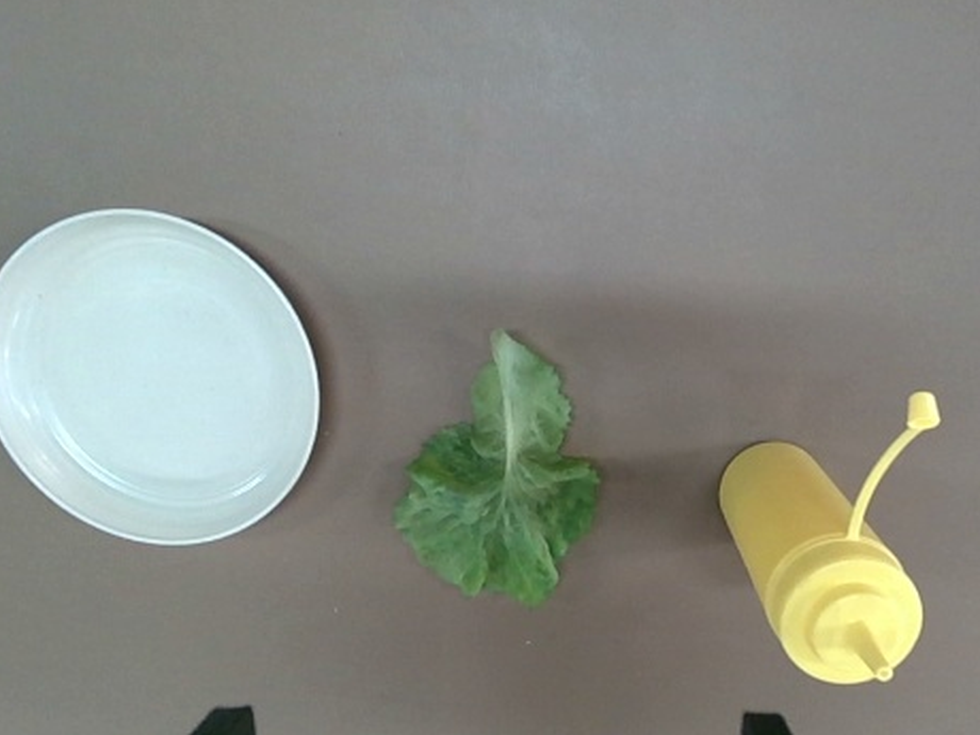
### To push the yellow squeeze bottle at (x=842, y=606) closer to the leaf, which way in the camera image should the gripper shove it, left or right?
left

### If the image is given a quarter turn counterclockwise, would the leaf end up below or above the yellow squeeze bottle at (x=842, y=606)?
below

